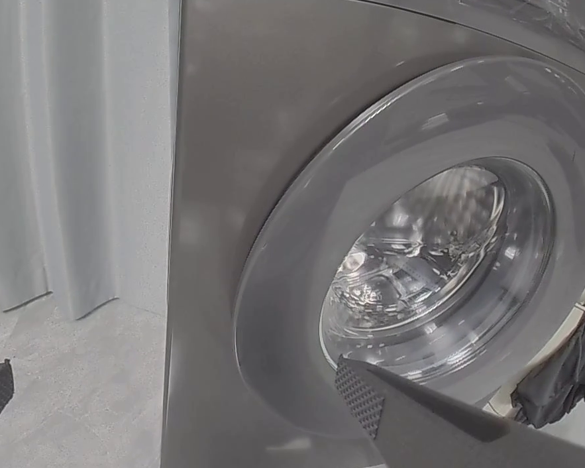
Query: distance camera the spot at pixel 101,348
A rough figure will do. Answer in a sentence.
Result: It's 0.72 metres away.
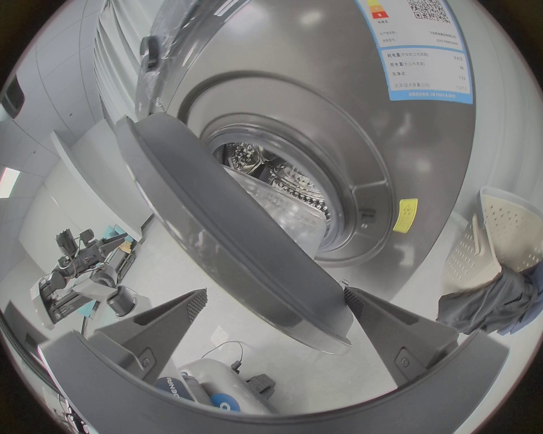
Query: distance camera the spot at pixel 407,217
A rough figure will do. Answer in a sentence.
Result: It's 0.13 metres away.
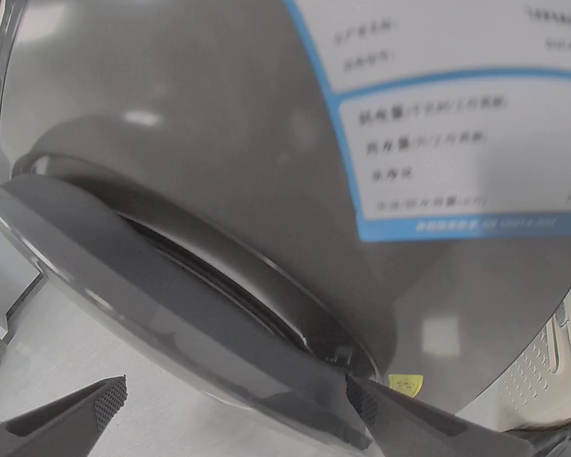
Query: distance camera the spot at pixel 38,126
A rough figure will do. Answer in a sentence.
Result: It's 0.07 metres away.
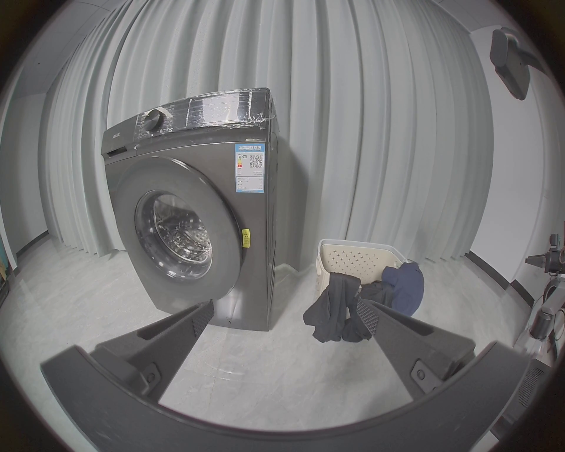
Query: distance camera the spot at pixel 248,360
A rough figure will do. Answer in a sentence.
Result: It's 0.47 metres away.
